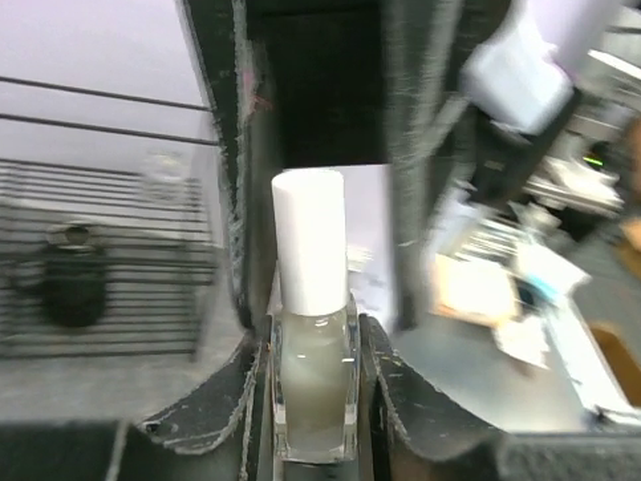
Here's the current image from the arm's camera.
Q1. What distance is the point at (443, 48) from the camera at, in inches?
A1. Depth: 5.0 in.

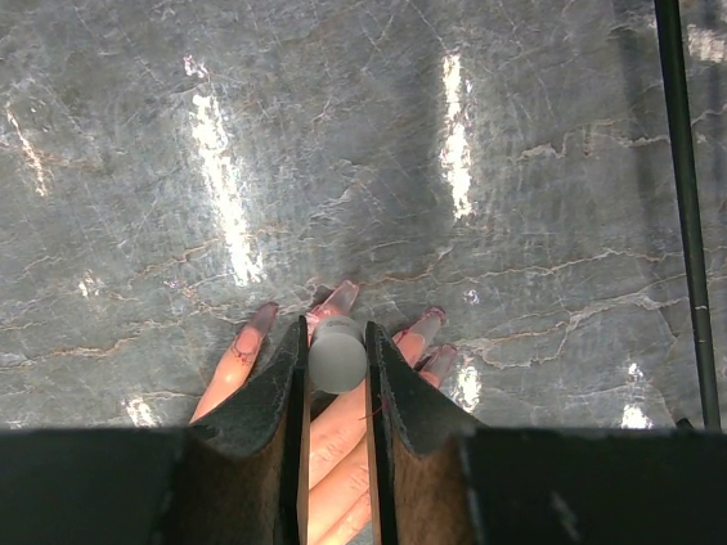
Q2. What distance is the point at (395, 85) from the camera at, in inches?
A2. Depth: 5.8 in.

